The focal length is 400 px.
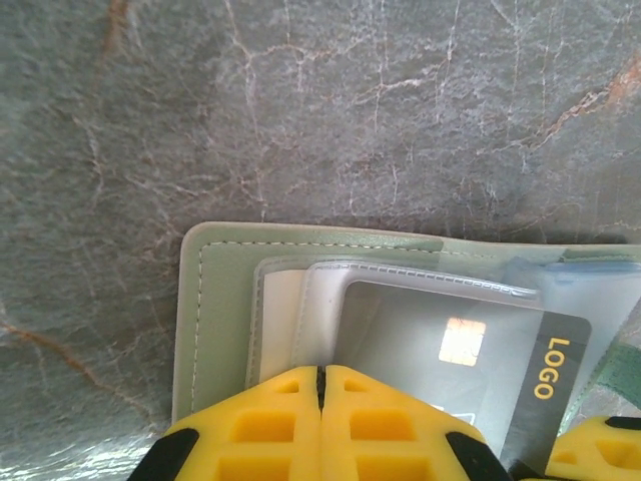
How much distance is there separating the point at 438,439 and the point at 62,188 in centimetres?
7.1

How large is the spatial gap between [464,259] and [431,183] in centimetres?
2.2

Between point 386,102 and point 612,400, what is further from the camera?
point 612,400

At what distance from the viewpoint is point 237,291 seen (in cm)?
8.0

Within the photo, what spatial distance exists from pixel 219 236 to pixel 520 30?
7.9 cm

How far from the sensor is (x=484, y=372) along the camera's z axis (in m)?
0.096

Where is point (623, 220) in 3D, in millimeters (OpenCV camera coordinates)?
(103, -7, 131)

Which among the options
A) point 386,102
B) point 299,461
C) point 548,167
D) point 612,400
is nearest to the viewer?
point 299,461

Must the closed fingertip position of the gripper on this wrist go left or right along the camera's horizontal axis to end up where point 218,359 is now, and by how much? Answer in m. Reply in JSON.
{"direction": "left", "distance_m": 0.022}

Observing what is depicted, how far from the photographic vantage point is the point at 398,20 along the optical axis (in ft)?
0.243

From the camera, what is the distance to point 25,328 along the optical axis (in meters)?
0.067

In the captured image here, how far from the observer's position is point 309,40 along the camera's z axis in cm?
6.9

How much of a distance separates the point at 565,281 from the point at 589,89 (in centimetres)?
5.0

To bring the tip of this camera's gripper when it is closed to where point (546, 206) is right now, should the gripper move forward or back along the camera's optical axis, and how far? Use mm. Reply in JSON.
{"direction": "forward", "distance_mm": 18}

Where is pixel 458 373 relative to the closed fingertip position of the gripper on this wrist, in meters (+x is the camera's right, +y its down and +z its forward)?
(0.034, -0.003, 0.002)

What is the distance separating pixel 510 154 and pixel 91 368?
0.105m

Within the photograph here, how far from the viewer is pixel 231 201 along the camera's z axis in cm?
7.4

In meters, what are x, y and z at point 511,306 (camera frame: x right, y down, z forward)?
(0.047, 0.016, 0.095)

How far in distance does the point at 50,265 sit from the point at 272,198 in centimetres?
4.0

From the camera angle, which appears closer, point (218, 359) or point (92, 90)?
point (92, 90)

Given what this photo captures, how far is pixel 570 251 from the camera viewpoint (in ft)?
0.363

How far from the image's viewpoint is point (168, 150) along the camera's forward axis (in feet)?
0.217

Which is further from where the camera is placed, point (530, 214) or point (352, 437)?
point (530, 214)

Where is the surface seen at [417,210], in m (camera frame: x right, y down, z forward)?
(0.024, -0.007, 0.093)

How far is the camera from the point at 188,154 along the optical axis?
0.222 ft

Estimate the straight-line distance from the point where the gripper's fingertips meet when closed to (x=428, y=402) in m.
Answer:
0.028

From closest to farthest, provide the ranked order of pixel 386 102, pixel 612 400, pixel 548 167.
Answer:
pixel 386 102 < pixel 548 167 < pixel 612 400
